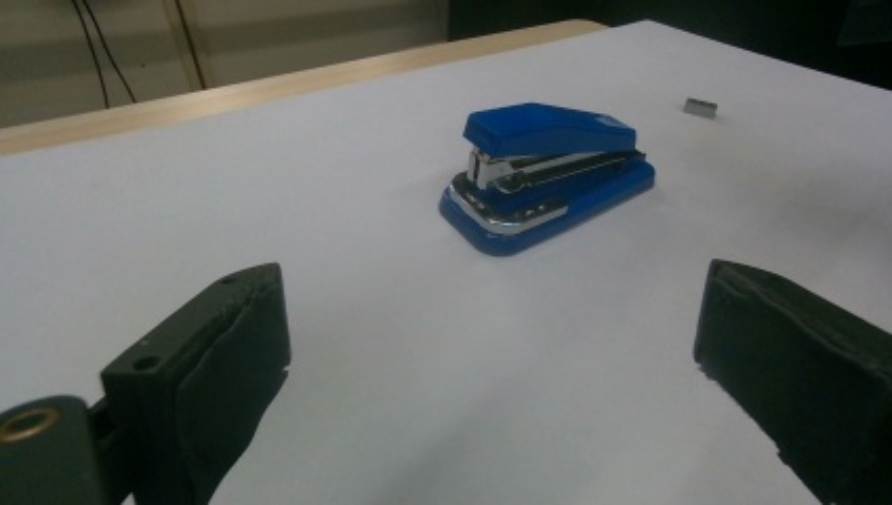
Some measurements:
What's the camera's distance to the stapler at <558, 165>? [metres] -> 0.247 metres
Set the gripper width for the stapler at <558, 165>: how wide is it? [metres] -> 0.070 metres
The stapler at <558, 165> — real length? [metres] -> 0.113 metres
